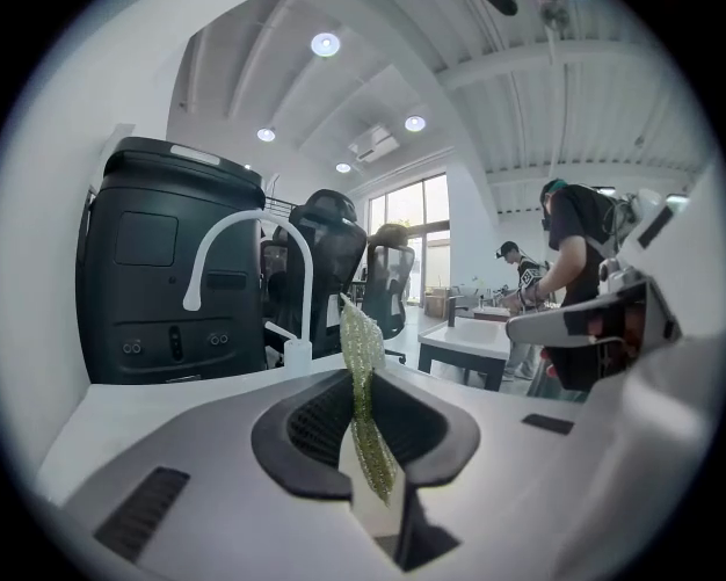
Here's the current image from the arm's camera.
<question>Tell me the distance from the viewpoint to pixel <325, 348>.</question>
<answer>77.7 cm</answer>
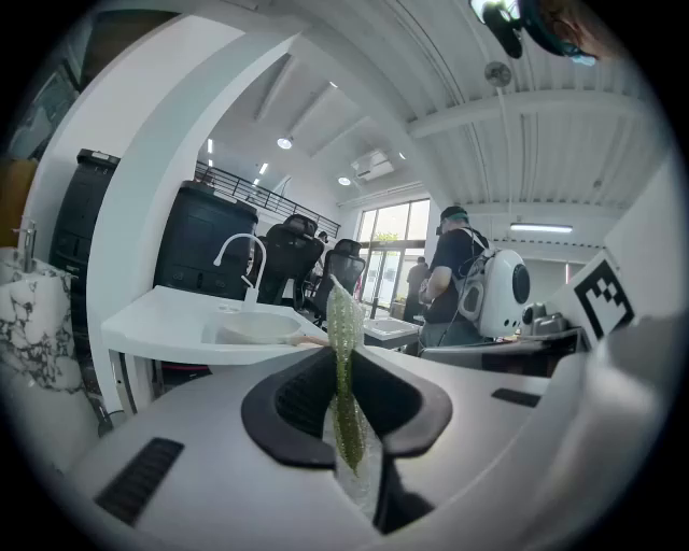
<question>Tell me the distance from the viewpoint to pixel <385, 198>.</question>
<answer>597.9 cm</answer>
